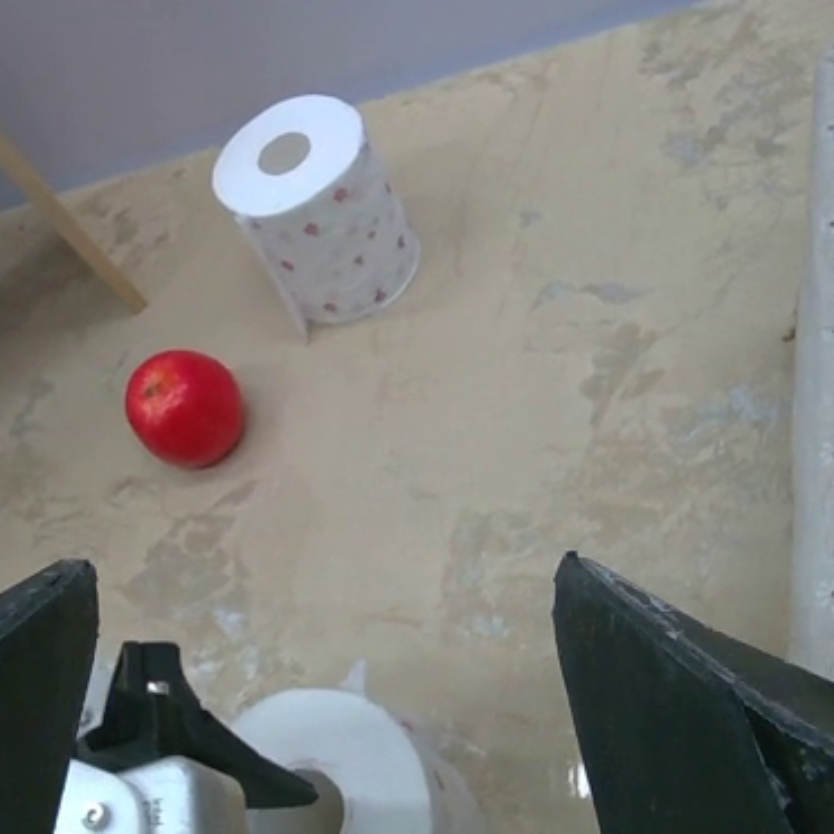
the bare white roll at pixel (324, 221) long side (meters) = 0.152
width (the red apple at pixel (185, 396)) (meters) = 0.077
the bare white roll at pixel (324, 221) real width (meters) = 0.097
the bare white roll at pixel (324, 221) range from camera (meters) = 0.555
